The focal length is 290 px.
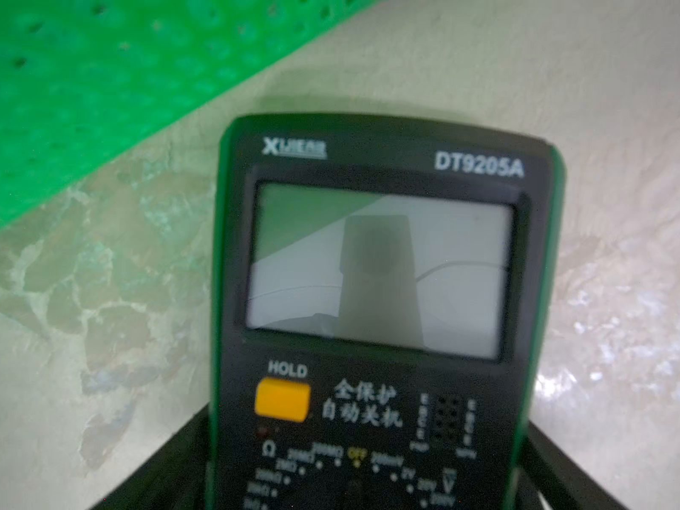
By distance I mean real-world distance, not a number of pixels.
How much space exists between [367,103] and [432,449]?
0.095 metres

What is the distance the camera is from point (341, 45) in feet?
0.306

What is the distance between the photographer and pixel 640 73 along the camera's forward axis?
8.1 centimetres

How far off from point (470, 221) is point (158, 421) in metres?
0.134

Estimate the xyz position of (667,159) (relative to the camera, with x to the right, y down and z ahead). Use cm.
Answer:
(10.0, -2.7, 8.1)

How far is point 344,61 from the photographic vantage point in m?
0.094

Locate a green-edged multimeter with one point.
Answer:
[377, 265]

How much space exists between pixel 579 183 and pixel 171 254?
0.467 ft

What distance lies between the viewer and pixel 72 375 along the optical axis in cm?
12.2

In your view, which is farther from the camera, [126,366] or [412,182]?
[126,366]

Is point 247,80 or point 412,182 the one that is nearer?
point 412,182

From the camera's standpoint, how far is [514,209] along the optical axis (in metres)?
0.068

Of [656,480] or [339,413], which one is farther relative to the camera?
[656,480]

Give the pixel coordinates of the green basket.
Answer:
(42,110)

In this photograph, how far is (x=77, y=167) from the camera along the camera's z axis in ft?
0.342

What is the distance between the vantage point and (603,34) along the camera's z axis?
81 mm

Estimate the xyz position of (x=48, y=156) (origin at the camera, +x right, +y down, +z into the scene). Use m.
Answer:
(-0.087, -0.027, 0.090)

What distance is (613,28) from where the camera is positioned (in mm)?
81
